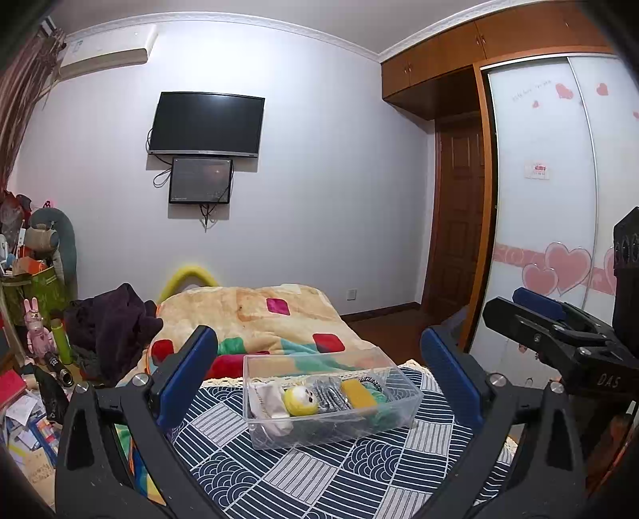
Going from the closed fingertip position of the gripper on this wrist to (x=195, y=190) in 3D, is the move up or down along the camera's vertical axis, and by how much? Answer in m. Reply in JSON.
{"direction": "up", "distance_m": 0.443}

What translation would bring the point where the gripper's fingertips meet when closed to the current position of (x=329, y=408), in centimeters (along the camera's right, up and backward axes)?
(1.4, -17.7, -17.1)

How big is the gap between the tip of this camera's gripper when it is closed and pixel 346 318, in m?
2.04

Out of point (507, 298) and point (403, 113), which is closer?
point (507, 298)

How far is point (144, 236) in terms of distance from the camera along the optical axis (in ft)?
4.16

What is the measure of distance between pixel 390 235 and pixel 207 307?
1759 mm

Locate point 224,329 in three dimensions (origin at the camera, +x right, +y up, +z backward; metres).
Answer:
(-0.305, -0.227, -0.721)

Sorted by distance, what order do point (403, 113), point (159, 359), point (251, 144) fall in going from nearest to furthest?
point (159, 359), point (251, 144), point (403, 113)

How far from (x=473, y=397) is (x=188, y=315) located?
33.65 inches

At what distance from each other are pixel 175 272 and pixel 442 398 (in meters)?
1.58

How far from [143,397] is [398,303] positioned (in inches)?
99.61

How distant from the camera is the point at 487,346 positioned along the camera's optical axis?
114.9 cm

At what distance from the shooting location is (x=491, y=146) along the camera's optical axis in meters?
1.04

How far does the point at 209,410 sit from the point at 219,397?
41 millimetres

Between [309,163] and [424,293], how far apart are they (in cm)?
171.1

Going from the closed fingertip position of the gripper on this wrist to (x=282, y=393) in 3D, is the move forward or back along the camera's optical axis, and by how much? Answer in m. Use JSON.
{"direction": "forward", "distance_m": 0.165}

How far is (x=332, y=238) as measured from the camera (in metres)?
1.89

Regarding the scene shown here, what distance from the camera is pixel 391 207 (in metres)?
2.09

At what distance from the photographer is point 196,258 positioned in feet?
4.78

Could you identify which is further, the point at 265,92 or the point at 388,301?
the point at 388,301

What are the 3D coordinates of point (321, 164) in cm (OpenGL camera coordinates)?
(1.2, 68.9, -171.9)

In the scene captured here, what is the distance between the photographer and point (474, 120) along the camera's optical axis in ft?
5.41

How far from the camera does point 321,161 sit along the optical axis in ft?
5.62

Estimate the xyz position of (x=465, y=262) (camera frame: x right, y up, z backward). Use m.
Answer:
(1.297, -0.034, -1.921)

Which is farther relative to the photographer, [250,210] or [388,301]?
[388,301]

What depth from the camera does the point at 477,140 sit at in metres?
1.67

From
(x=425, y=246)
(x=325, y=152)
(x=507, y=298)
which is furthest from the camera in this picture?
(x=425, y=246)
